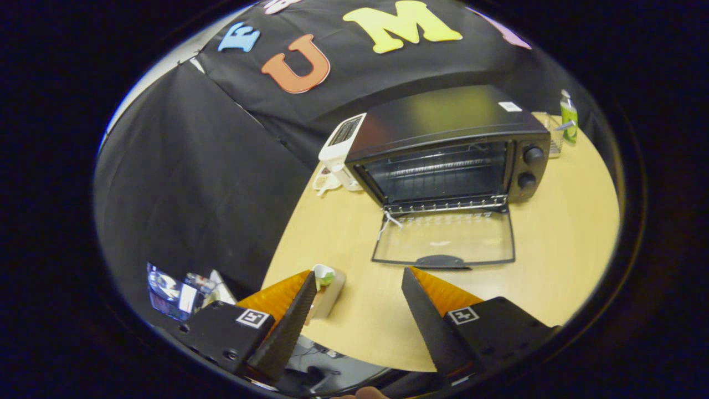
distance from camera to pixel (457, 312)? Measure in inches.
2.4 in
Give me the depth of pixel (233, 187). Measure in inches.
26.7 in
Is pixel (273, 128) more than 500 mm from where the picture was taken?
yes
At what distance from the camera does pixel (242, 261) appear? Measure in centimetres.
72.7 cm
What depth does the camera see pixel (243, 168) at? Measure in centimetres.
70.4 cm
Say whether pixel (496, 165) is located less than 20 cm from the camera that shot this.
no
